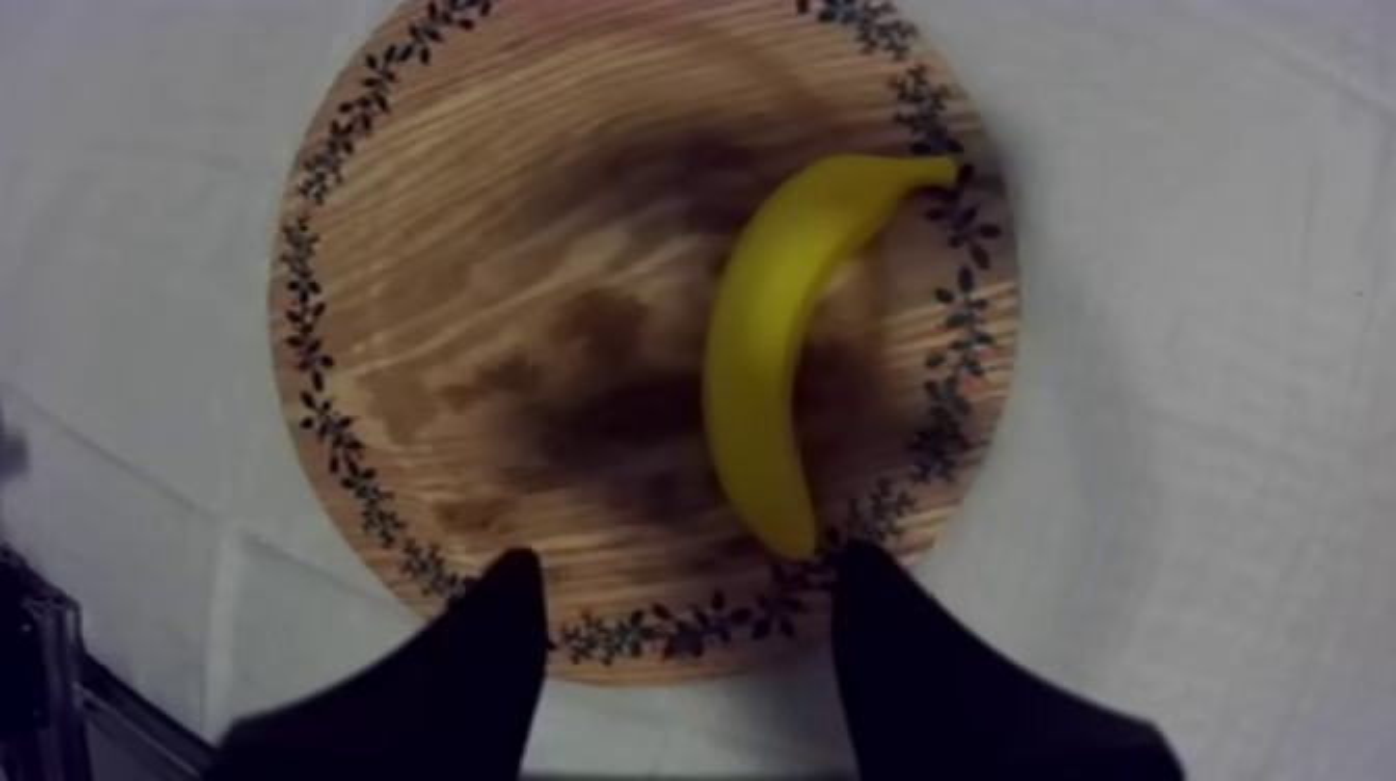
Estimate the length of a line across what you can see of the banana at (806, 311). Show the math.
Actual span ≈ 12.6 cm
Opposite edges: (733, 506), (865, 156)
Span in pixels = √((865 - 733)² + (506 - 156)²) = 374 px
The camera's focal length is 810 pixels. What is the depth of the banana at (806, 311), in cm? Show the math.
Depth = focal length · actual span / span in pixels = 810 · 12.6 / 374 = 27.3 cm
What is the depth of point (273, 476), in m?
0.330
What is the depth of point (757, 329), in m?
0.256
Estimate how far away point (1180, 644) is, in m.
0.279
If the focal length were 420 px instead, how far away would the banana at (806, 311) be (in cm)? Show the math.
Depth = focal length · actual span / span in pixels = 420 · 12.6 / 374 = 14.1 cm
